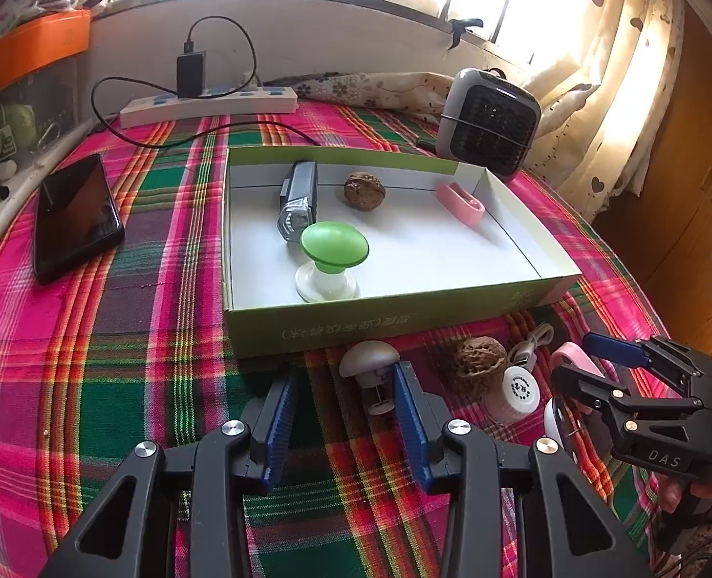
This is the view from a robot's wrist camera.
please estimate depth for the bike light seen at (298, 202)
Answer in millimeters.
The camera sees the bike light seen at (298, 202) at a depth of 164 mm.
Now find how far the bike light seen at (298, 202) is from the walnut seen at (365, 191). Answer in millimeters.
As the crow flies, the walnut seen at (365, 191) to the bike light seen at (298, 202) is 60 mm.
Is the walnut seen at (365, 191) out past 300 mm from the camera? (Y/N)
N
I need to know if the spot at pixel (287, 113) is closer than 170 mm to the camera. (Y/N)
N
